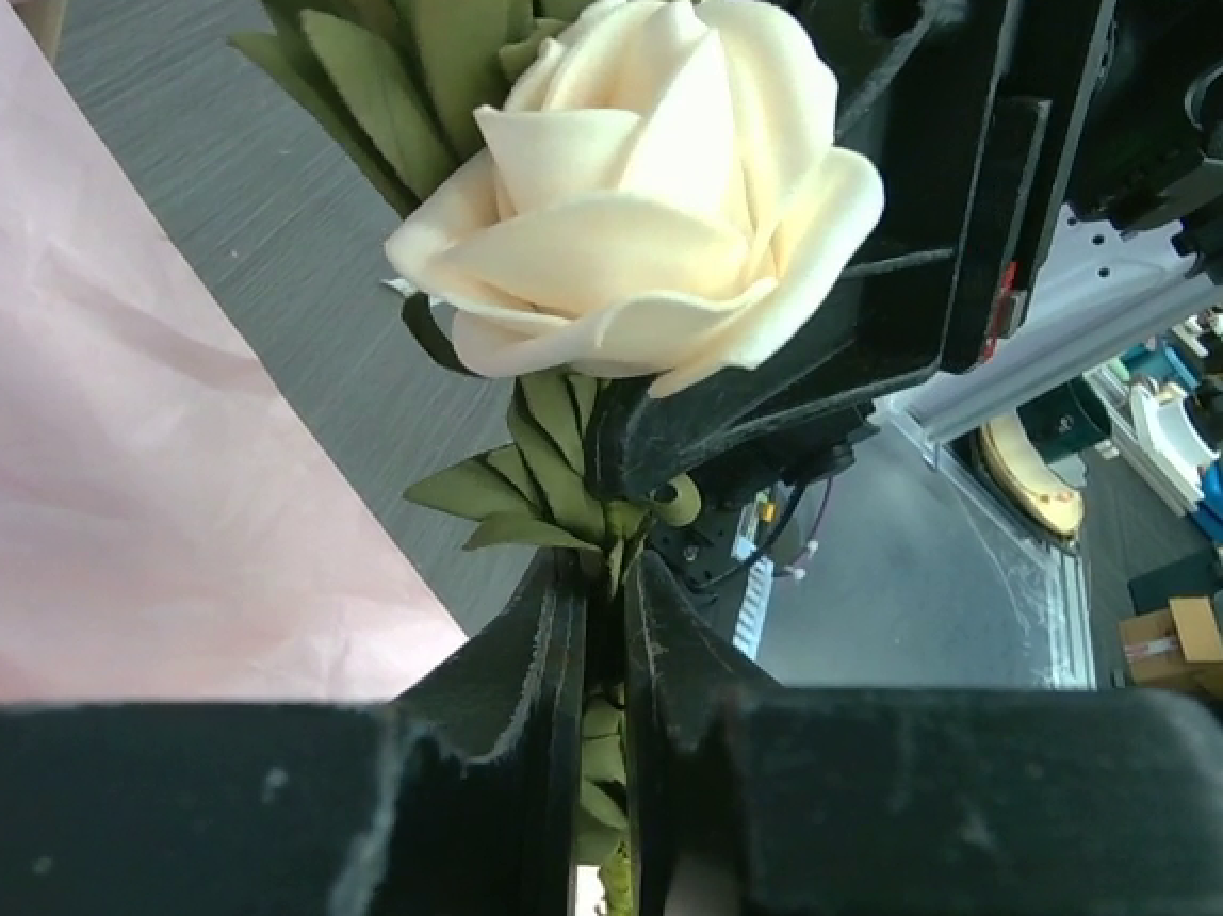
- What's the depth of the cream rose at <657, 214> in this frame?
- Around 8.1 cm.
- What distance is the paper at <152, 535> from the camera at?
- Roughly 30.2 cm.
- In the real world, how wide is the cream rose at <657, 214>?
- Close to 4.8 cm.
